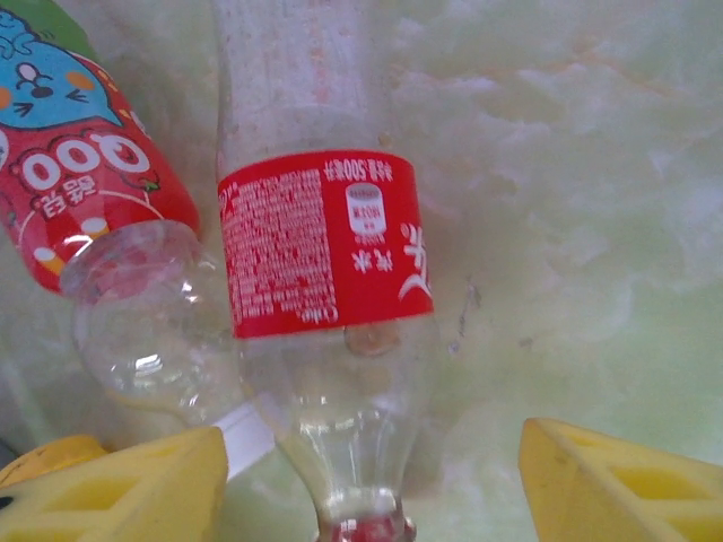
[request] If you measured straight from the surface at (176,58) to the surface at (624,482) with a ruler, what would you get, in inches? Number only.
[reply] 8.8
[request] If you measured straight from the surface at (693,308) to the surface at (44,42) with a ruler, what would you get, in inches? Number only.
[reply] 9.5
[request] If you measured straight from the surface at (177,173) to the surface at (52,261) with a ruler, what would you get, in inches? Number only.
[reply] 2.8
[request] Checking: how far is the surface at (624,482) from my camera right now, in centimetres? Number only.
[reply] 6.8
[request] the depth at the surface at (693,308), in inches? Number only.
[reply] 5.5
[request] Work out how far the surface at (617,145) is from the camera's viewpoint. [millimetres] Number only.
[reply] 147
